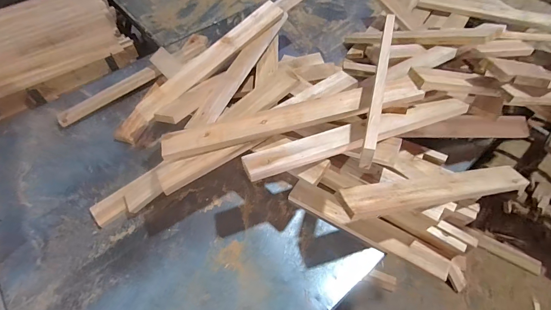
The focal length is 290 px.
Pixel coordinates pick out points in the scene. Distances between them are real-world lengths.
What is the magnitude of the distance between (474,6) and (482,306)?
4.158ft

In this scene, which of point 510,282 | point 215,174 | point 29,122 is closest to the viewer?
point 215,174

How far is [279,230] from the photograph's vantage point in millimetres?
705

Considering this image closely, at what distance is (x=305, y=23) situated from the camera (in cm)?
118.8

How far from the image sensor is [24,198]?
765 mm

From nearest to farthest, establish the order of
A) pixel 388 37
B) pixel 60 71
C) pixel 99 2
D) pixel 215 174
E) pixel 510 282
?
pixel 388 37 < pixel 215 174 < pixel 60 71 < pixel 99 2 < pixel 510 282

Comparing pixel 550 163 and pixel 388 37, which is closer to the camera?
pixel 388 37

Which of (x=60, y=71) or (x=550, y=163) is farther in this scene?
(x=550, y=163)

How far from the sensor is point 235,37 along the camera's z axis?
2.718 ft

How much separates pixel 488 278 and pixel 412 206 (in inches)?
46.85

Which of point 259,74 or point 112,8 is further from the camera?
point 112,8

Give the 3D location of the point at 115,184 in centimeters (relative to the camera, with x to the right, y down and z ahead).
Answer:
(-44.4, 8.2, 81.4)

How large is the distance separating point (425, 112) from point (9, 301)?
99.5 cm

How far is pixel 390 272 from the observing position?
135.5cm

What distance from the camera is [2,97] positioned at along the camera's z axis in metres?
1.034

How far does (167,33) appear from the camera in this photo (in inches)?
45.49

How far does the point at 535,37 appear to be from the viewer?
0.941m

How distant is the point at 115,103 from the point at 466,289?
1641 mm

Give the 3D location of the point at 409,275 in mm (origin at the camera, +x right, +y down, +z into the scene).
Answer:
(614, 555, 1348)

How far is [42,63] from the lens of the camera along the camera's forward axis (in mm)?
1087

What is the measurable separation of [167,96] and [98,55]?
0.565 metres

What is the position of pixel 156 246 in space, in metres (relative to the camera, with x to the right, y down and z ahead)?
(-0.278, 0.214, 0.686)

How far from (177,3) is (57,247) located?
1.072m
